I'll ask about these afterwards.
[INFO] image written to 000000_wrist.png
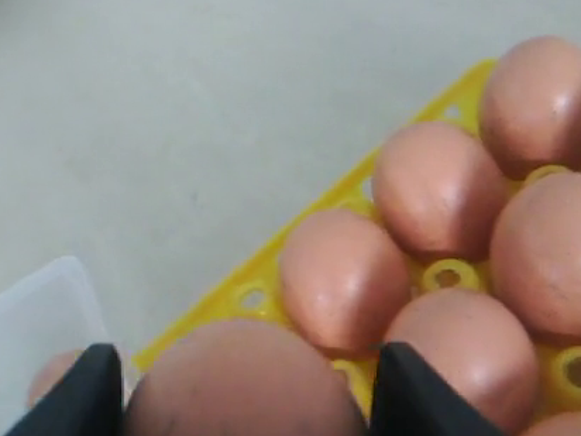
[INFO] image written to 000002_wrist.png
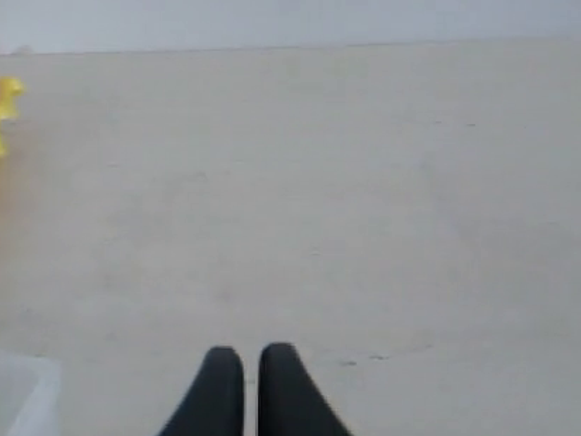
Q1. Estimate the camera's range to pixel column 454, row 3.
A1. 654 mm.

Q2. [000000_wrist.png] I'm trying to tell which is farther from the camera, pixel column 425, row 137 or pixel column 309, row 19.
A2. Looks like pixel column 309, row 19.

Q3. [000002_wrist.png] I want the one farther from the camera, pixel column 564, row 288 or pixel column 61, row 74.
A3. Pixel column 61, row 74 is further away.

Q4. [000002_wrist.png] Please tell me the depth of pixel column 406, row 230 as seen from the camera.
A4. Around 437 mm.

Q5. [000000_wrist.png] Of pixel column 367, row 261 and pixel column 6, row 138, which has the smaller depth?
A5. Pixel column 367, row 261, I think.

